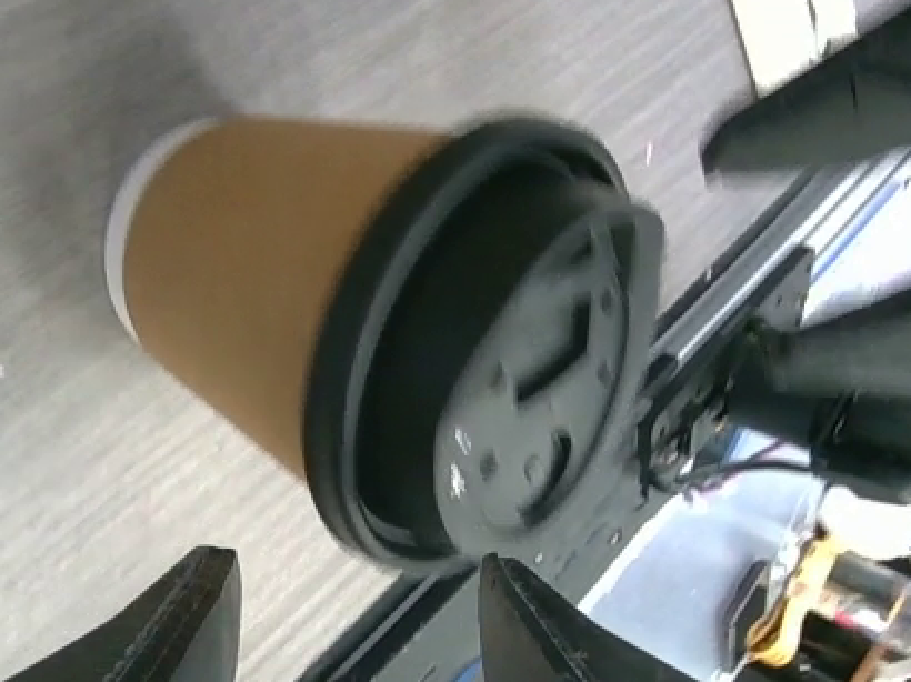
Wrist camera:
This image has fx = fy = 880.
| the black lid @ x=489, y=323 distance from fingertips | 4.6 cm |
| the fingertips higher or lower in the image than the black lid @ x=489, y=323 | lower |
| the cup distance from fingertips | 4.4 cm |
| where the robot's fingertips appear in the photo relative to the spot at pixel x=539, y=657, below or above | above |
